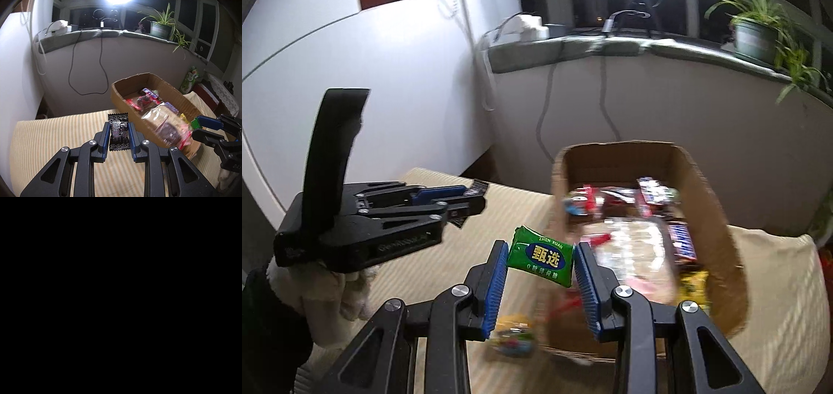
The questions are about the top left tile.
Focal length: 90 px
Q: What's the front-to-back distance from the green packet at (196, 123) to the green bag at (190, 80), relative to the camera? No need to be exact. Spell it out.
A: Twenty-three inches
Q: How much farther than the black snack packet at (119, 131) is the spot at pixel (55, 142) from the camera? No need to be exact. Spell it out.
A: Two inches
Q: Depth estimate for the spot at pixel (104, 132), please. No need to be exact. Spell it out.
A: Four inches
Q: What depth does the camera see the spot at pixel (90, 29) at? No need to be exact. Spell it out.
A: Thirteen inches
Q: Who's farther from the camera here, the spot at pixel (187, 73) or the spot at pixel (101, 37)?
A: The spot at pixel (187, 73)
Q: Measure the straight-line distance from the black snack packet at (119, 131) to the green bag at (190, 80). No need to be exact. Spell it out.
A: Thirty-six inches
